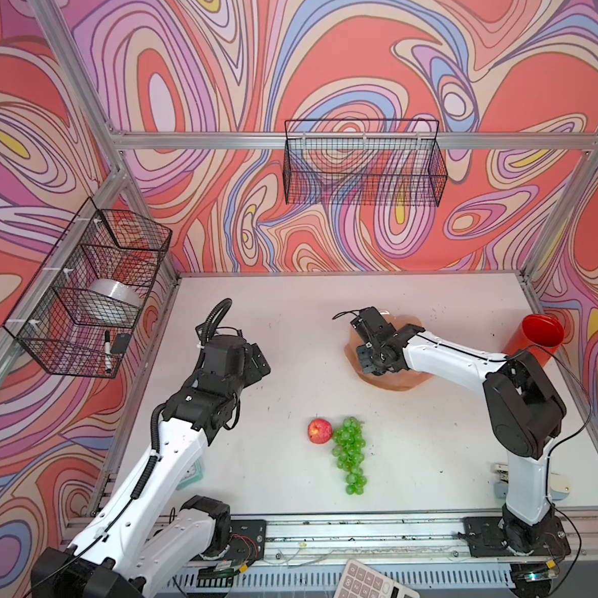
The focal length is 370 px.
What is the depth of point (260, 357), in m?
0.737
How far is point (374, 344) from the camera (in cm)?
76.6
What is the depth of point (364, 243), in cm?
119.8
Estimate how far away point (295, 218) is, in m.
1.122
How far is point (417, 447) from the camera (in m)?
0.877
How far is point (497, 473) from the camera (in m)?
0.823
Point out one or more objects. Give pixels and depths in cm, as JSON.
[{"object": "green grape bunch", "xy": [348, 438], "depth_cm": 82.5}, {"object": "silver tape roll", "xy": [107, 302], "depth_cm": 71.2}]
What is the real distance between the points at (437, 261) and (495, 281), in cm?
20.4
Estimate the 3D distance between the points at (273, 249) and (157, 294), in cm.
39.5
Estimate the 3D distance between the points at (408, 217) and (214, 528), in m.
0.928
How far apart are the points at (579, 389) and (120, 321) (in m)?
1.164
